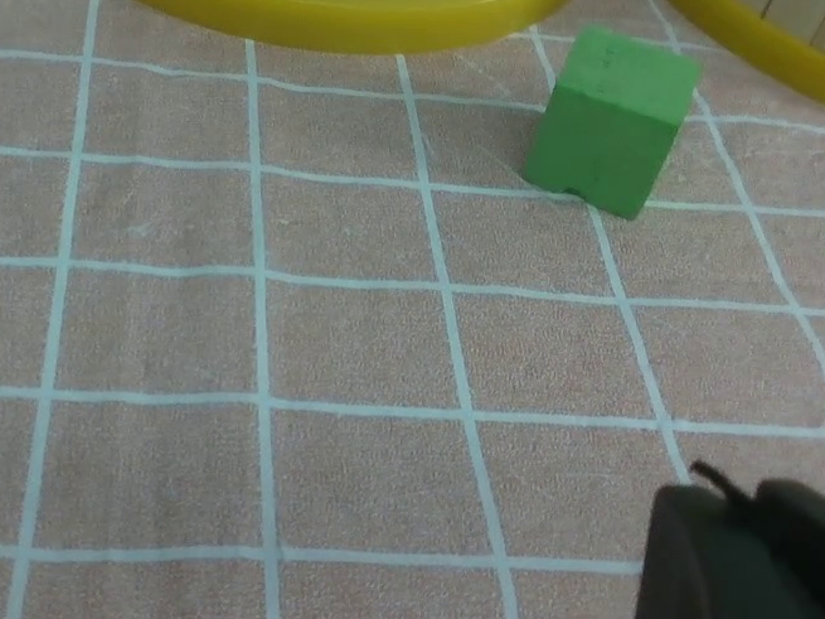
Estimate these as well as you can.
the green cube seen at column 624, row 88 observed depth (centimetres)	30.6
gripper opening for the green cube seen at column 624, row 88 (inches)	1.4
